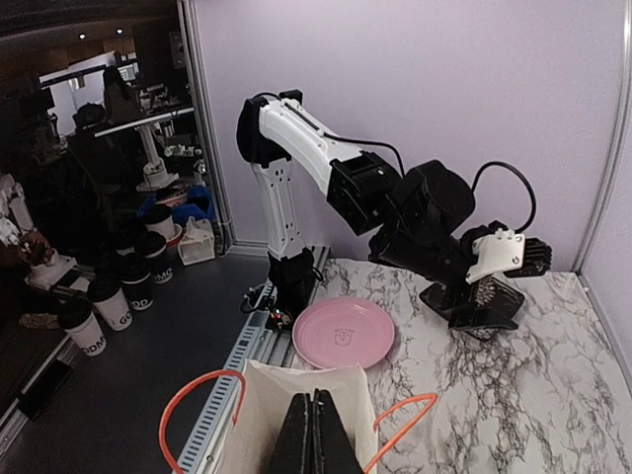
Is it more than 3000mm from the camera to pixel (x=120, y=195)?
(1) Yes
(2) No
2
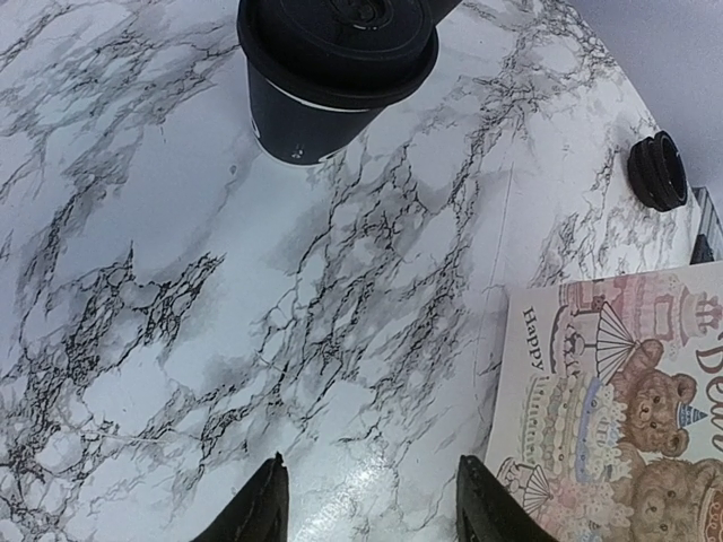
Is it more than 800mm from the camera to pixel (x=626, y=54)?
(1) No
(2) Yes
1
